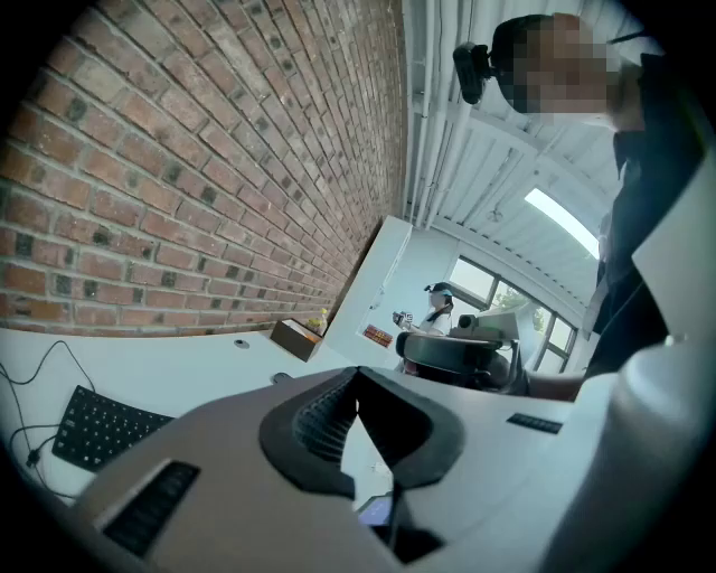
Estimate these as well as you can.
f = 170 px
The camera sees pixel [271, 344] at a depth of 65 cm.
From the lens, pixel [470, 266] is about 290 cm away.
Relative to the camera, pixel [482, 319] sits at a depth of 19 cm.
The depth of pixel [244, 264] is 52 cm.
The camera's distance to pixel [445, 179] comes out to 148 cm.
